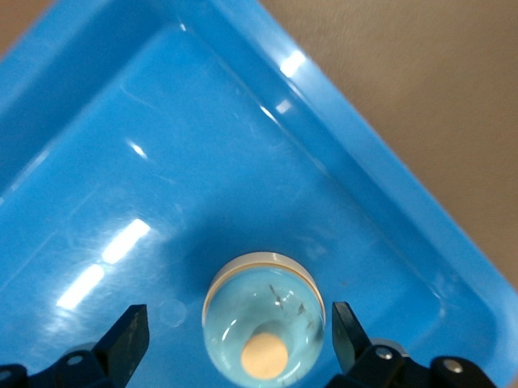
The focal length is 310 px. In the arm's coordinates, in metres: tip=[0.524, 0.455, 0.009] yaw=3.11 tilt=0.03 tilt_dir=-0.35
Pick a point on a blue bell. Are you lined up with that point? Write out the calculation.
Blue bell: pixel (263, 319)
Where the gripper would land: (240, 309)
Gap right in the image ≈ 0.012 m
Gap up in the image ≈ 0.007 m, after correcting for the viewing angle (in raw pixels, the point is below the landing spot)
Image right, in the arm's axes = (cos(yaw), sin(yaw)) = (cos(3.11), sin(3.11)) = (-1.000, 0.032)
Image up, in the arm's axes = (-sin(yaw), cos(yaw)) = (-0.032, -1.000)
Move = gap right · image right + gap up · image up = 0.012 · (-1.000, 0.032) + 0.007 · (-0.032, -1.000) = (-0.012, -0.007) m
New position = tip + move = (0.524, 0.455) + (-0.012, -0.007) = (0.512, 0.448) m
Length of the move = √((-0.012)² + (-0.007)²) = 0.014 m
Lined up (within 0.02 m)? 0.014 < 0.02, so yes
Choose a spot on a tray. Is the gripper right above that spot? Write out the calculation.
Tray: pixel (163, 162)
Where the gripper would land: (240, 309)
Gap right in the image ≈ -0.039 m
Gap up in the image ≈ 0.077 m
Image right, in the arm's axes = (cos(yaw), sin(yaw)) = (cos(3.11), sin(3.11)) = (-1.000, 0.032)
Image up, in the arm's axes = (-sin(yaw), cos(yaw)) = (-0.032, -1.000)
Move = gap right · image right + gap up · image up = -0.039 · (-1.000, 0.032) + 0.077 · (-0.032, -1.000) = (0.037, -0.078) m
New position = tip + move = (0.524, 0.455) + (0.037, -0.078) = (0.561, 0.377) m
Length of the move = √(0.037² + (-0.078)²) = 0.086 m
Lined up (within 0.02 m)? 0.086 ≥ 0.02, so no
